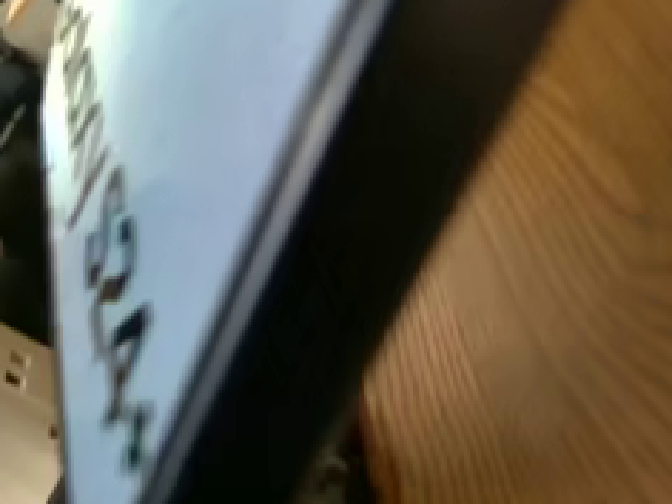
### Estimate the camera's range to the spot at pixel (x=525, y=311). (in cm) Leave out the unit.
51.8

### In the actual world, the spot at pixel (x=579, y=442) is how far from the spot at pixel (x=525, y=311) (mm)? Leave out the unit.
86

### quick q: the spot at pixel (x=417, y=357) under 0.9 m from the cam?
yes

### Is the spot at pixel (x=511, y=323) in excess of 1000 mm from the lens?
no

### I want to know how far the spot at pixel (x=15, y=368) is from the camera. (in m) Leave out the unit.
0.362

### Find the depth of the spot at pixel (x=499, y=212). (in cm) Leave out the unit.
57.3

